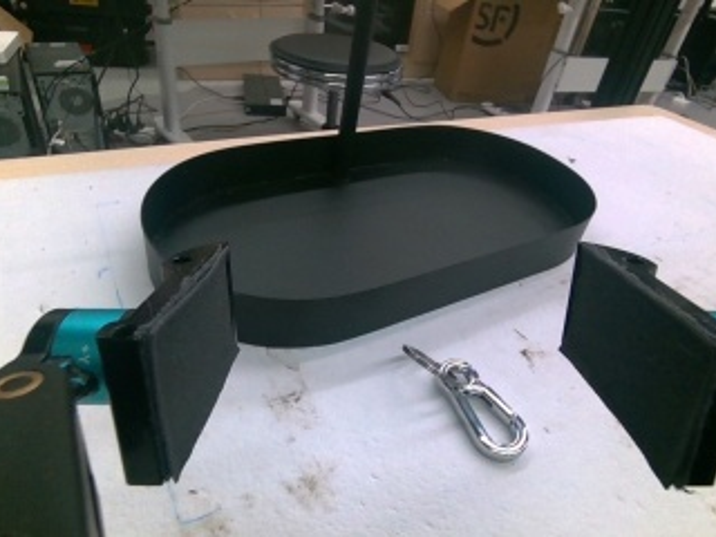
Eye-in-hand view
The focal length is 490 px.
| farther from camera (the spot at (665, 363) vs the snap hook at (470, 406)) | snap hook at (470, 406) |
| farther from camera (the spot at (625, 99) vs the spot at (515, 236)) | spot at (625, 99) |
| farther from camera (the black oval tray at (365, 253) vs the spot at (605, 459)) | black oval tray at (365, 253) |
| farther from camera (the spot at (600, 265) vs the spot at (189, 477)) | spot at (189, 477) |
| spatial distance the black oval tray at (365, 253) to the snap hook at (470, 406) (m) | 0.114 |
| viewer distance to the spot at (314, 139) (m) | 0.337 |
